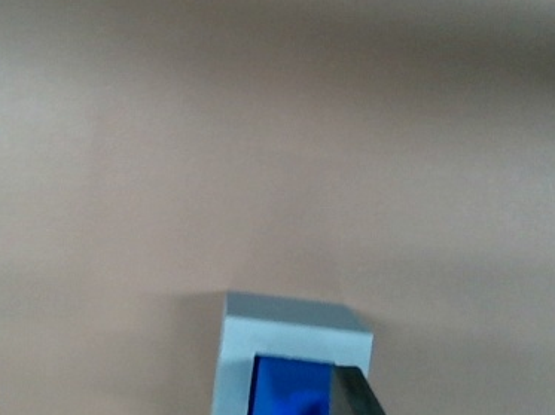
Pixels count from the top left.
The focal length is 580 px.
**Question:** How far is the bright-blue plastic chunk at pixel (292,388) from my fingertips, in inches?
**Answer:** around 6.7 inches

